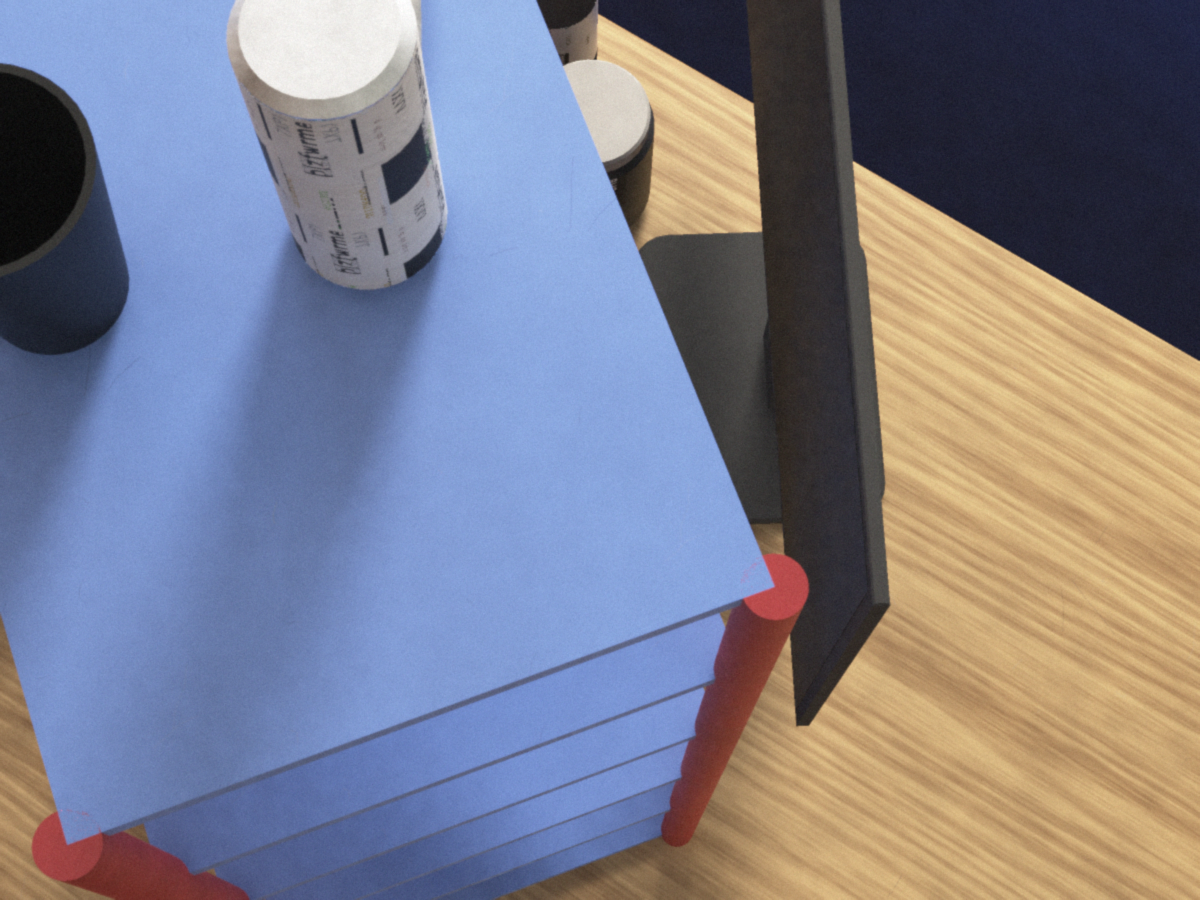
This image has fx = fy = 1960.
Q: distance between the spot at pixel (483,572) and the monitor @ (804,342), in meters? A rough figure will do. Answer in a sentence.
My estimate is 0.49 m.
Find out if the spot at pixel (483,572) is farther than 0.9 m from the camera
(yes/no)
no
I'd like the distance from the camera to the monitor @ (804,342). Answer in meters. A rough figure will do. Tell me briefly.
Close to 1.09 m.
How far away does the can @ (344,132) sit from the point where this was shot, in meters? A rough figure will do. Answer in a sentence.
Its depth is about 0.55 m.
